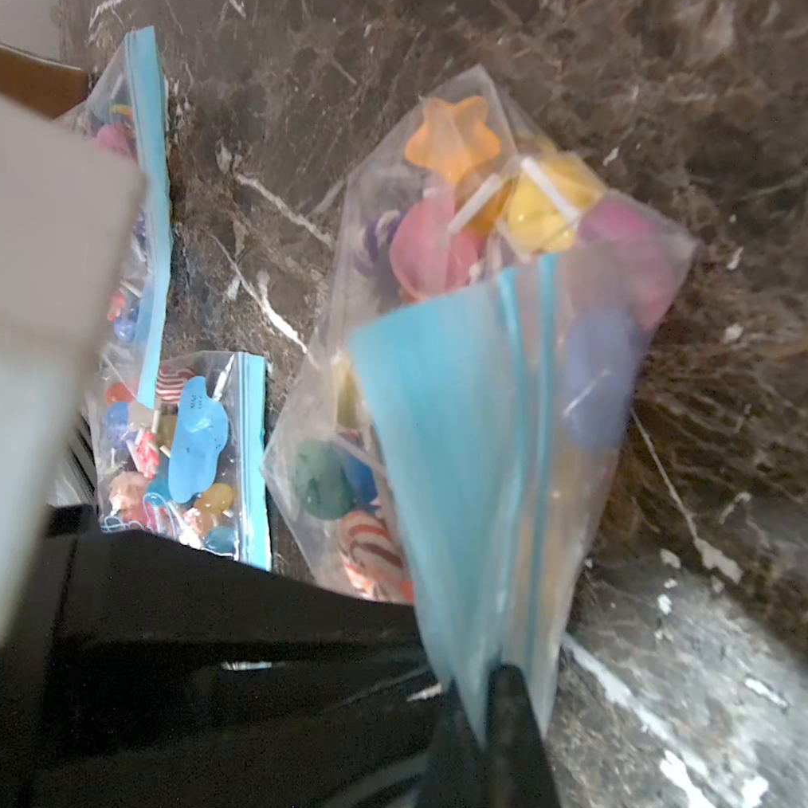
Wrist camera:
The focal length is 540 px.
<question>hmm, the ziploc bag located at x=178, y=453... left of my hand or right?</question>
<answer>Left.</answer>
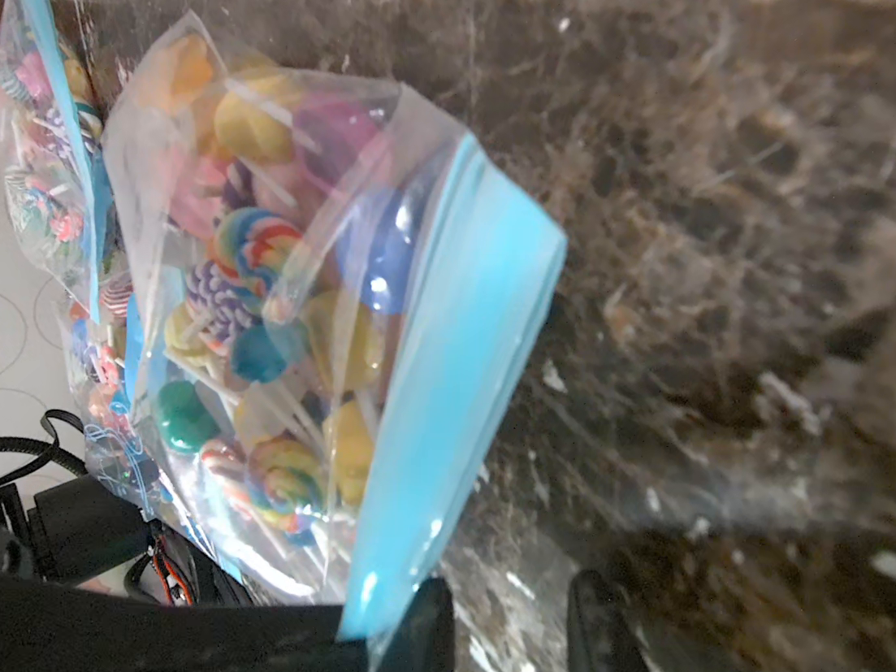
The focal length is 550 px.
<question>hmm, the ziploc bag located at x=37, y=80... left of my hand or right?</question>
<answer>Left.</answer>
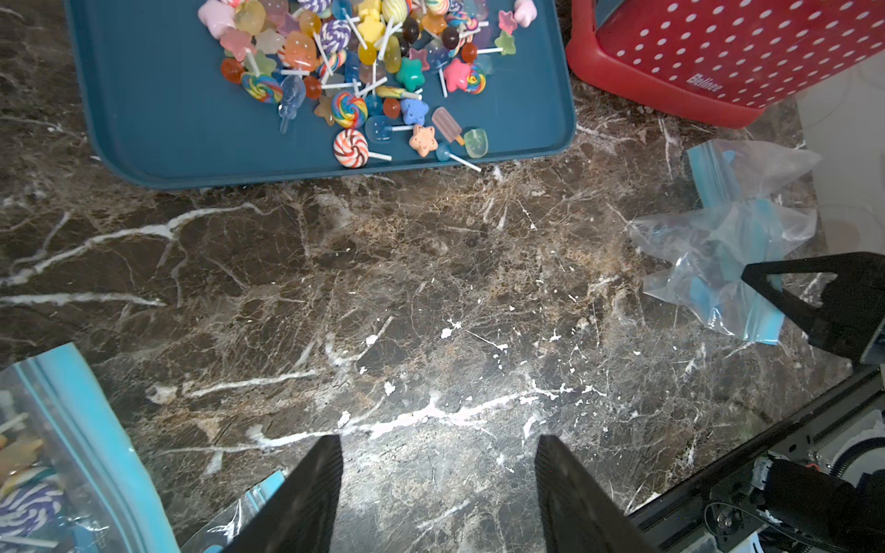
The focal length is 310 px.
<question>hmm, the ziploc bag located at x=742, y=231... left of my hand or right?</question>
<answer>Right.</answer>
